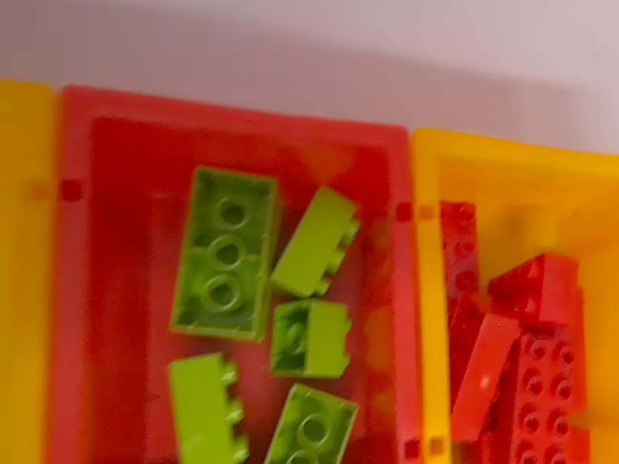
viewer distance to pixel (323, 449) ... 237 millimetres
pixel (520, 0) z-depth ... 332 millimetres
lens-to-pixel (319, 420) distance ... 240 millimetres
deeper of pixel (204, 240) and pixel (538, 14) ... Pixel (538, 14)
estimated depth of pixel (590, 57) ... 326 millimetres
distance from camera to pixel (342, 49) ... 314 millimetres
